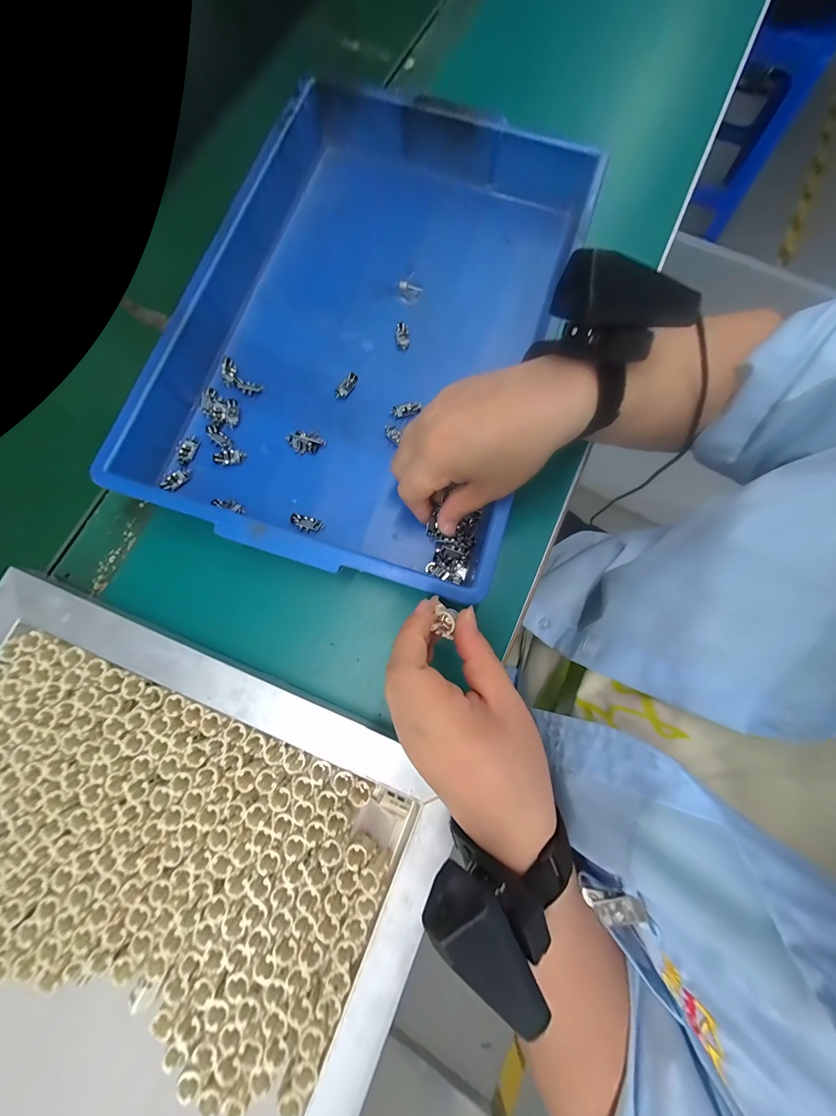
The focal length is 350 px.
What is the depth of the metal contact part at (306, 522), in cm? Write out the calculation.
Opposite edges: (289, 518), (322, 528)
Real span ≈ 2.8 cm
Span in pixels = sqrt((322 - 289)^2 + (528 - 518)^2) = 34 px
Depth = focal length * real span / span in pixels = 350 * 2.8 / 34 = 28.8 cm
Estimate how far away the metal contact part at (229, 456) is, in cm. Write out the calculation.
Opposite edges: (212, 456), (246, 456)
Real span ≈ 2.8 cm
Span in pixels = 246 - 212 = 34 px
Depth = focal length * real span / span in pixels = 350 * 2.8 / 34 = 28.8 cm
